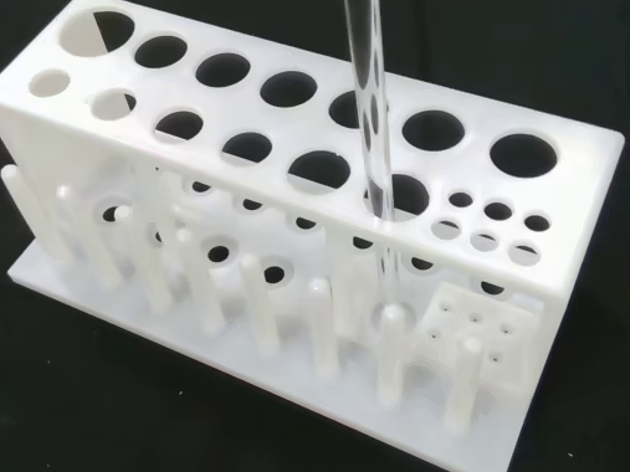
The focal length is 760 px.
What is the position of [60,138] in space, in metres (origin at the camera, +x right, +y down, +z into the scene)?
(-0.101, -0.039, 0.301)

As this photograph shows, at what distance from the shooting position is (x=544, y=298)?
0.23 meters

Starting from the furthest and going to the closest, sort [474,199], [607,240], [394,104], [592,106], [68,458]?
[592,106]
[607,240]
[68,458]
[394,104]
[474,199]

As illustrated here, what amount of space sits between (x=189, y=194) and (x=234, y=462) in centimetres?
13.2

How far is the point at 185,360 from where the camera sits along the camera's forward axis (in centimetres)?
31.8

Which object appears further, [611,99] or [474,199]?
[611,99]

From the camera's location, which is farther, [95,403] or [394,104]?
[95,403]

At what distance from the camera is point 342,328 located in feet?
0.99

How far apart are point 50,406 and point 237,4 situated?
261 millimetres

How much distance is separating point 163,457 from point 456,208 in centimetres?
15.0

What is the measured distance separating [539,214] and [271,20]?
9.96 inches

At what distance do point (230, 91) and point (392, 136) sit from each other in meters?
0.06

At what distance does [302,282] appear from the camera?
1.081ft

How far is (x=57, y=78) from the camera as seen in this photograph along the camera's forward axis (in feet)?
0.98

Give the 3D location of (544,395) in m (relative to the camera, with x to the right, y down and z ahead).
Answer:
(0.089, 0.062, 0.299)

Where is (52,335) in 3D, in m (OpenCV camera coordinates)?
(-0.114, 0.044, 0.330)

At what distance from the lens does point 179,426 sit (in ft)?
0.99

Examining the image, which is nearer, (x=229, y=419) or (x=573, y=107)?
(x=229, y=419)

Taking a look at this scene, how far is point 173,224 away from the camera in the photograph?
307 mm

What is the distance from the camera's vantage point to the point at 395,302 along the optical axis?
1.025 feet

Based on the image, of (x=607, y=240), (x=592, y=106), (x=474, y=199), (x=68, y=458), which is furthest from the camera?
(x=592, y=106)

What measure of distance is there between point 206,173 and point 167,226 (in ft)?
0.18

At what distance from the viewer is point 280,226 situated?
34.7cm
